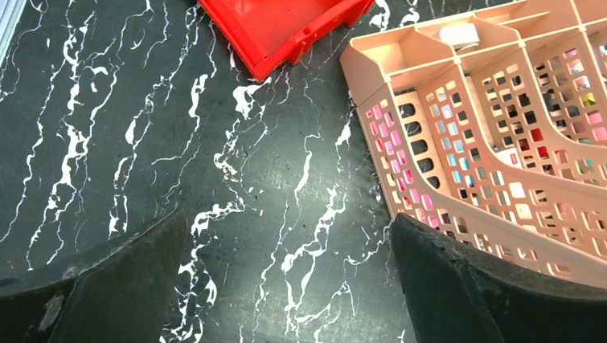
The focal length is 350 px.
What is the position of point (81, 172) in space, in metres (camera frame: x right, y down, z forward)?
(-0.238, 0.001, 0.361)

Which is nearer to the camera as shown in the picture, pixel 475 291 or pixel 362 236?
pixel 475 291

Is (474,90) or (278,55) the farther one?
(474,90)

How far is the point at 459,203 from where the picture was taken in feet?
0.977

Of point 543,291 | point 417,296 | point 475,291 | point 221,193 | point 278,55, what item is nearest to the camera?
point 543,291

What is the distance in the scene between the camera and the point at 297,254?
0.394 m

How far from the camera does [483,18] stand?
437 mm

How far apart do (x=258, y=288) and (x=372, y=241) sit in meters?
0.142

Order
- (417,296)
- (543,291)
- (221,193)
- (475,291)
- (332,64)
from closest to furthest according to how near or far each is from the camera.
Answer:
(543,291)
(475,291)
(417,296)
(221,193)
(332,64)

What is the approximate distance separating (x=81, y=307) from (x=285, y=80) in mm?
366

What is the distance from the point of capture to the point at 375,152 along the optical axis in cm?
40.9

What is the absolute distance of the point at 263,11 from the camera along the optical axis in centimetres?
41.3

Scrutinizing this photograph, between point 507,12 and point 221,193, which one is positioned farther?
point 507,12

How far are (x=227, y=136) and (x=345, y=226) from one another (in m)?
0.170

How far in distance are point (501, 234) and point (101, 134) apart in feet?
1.298

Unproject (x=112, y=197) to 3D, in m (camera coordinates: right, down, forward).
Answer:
(-0.206, 0.028, 0.364)

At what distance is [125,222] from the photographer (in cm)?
36.4

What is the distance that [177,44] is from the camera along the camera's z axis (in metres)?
0.394

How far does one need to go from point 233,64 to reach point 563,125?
42.5cm

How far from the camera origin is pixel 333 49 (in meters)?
0.427

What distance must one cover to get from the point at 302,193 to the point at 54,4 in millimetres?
349

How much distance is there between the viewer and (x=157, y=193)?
373 mm

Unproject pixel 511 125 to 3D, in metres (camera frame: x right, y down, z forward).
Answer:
(0.250, -0.055, 0.423)
